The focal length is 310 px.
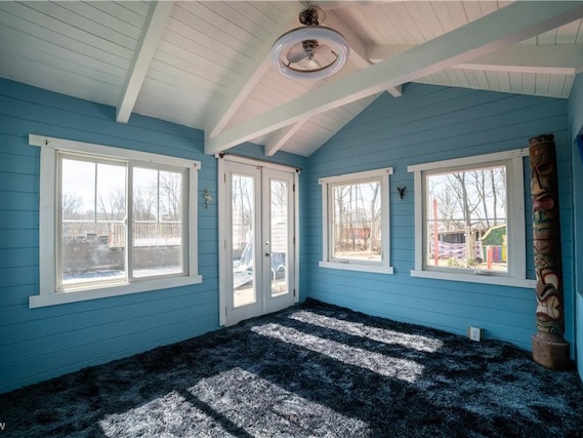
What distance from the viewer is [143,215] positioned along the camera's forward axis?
3142 millimetres

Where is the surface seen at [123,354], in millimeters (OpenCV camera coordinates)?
(-1605, 1290, 2908)

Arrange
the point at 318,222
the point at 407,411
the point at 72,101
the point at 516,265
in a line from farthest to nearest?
the point at 318,222 → the point at 516,265 → the point at 72,101 → the point at 407,411

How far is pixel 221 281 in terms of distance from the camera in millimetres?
3763

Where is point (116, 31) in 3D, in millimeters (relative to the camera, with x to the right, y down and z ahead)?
(-1298, -1385, 2254)

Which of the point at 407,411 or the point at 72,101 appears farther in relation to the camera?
the point at 72,101

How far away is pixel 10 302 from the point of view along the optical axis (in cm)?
232

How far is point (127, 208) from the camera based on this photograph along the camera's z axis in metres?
3.01

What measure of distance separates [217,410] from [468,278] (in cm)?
280

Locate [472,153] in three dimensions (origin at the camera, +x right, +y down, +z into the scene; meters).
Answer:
(1.93, -0.70, 3.44)

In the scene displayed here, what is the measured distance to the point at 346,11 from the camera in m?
2.66

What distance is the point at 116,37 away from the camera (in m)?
2.30

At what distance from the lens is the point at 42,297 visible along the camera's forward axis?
2440mm

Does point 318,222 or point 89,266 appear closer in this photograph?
point 89,266

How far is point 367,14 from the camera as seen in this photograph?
2610 millimetres

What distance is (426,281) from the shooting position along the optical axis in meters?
3.76

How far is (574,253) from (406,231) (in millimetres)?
1538

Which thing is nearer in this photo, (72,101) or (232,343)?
(72,101)

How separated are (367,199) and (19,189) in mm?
3781

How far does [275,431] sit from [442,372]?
1.55 meters

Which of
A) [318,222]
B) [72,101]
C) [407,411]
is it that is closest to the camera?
[407,411]

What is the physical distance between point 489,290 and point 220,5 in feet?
11.8

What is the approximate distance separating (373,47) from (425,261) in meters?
2.42
